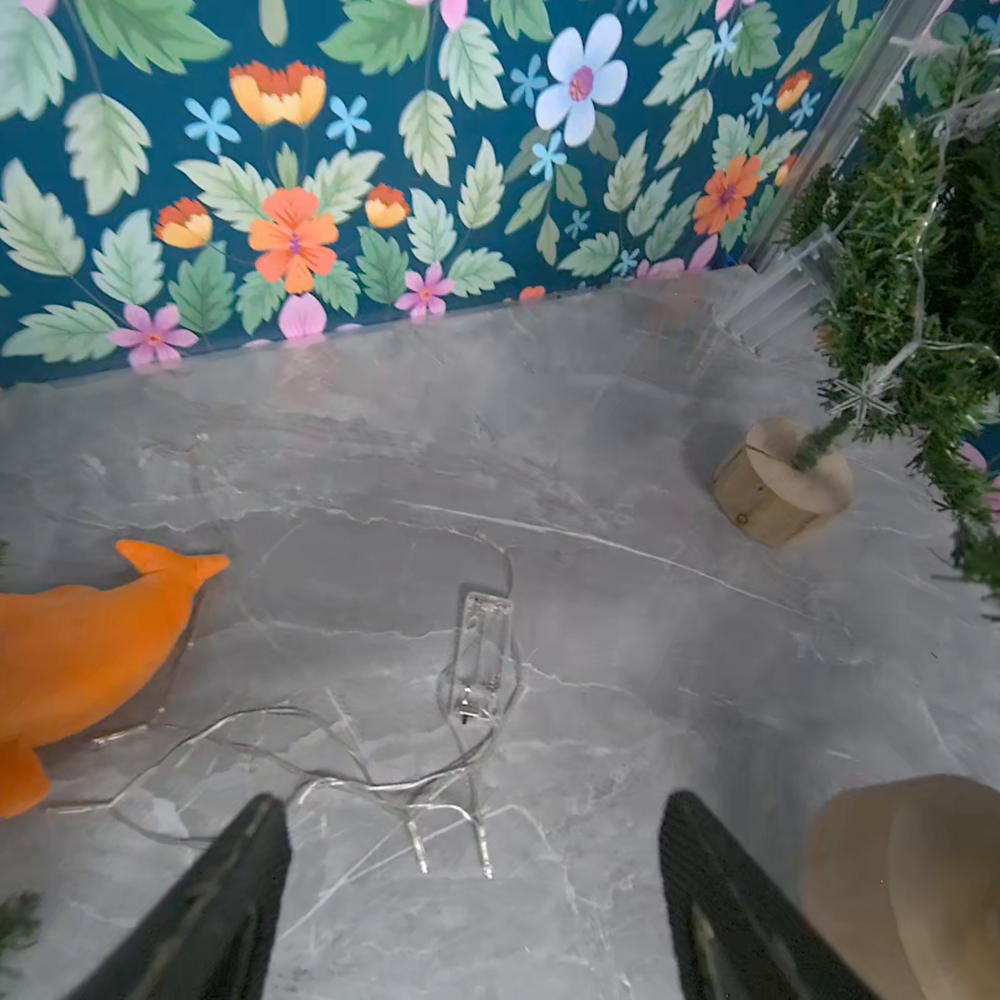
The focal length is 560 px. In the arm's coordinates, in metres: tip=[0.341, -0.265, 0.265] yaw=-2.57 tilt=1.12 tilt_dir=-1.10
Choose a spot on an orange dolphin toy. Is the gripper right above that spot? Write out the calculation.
Orange dolphin toy: pixel (59, 659)
Where the gripper would land: (393, 911)
Error right in the image ≈ -0.178 m
Error up in the image ≈ 0.095 m
Image right, in the arm's axes = (cos(yaw), sin(yaw)) = (cos(-2.57), sin(-2.57)) = (-0.841, -0.541)
Image up, in the arm's axes = (-sin(yaw), cos(yaw)) = (0.541, -0.841)
Move = error right · image right + error up · image up = -0.178 · (-0.841, -0.541) + 0.095 · (0.541, -0.841) = (0.201, 0.016) m
New position = tip + move = (0.341, -0.265) + (0.201, 0.016) = (0.542, -0.249) m
Length of the move = √(0.201² + 0.016²) = 0.202 m
Lined up (within 0.02 m)? 0.202 ≥ 0.02, so no
